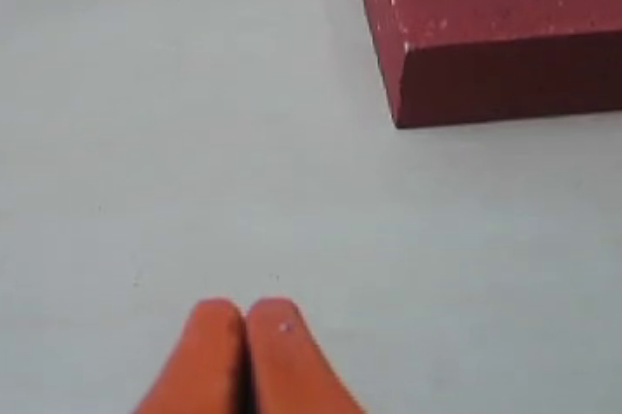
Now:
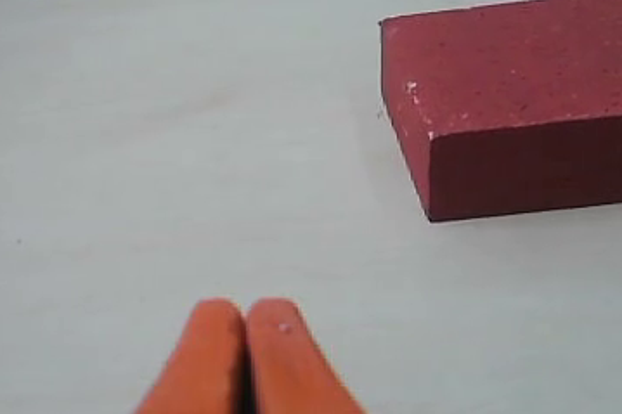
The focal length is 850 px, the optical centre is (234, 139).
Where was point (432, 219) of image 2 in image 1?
[400, 125]
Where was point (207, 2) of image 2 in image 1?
out of view
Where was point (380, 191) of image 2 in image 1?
[347, 88]
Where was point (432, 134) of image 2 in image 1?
[408, 45]
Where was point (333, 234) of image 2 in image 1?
[297, 139]
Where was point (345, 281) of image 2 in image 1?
[308, 194]
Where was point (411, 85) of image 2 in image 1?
out of view
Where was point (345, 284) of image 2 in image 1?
[308, 198]
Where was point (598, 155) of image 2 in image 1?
[577, 68]
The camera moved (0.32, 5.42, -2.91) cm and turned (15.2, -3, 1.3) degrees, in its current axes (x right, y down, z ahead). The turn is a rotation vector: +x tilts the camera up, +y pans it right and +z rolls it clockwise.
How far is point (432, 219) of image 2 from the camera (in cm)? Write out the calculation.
Match in image 1: (400, 125)
Lens distortion: small
With the camera's turn undone = (400, 125) rotated by (-15.2, 3, -1.3) degrees = (455, 352)
Shift in y = 352 − 219 = 133 px
Pixels from centre = 352 − 139 = 213 px
Depth = (focal length × move down − pixels from centre × move ahead) ÷ shift = (850 × 5.42 − 213 × (-2.91)) ÷ 133 = (4607 − (-619.83)) ÷ 133 = 5226.83 ÷ 133 = 39.3 cm
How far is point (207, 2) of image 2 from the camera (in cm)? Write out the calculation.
Match in image 1: out of view, so can't triangulate
Depth ≈ 62.7 cm
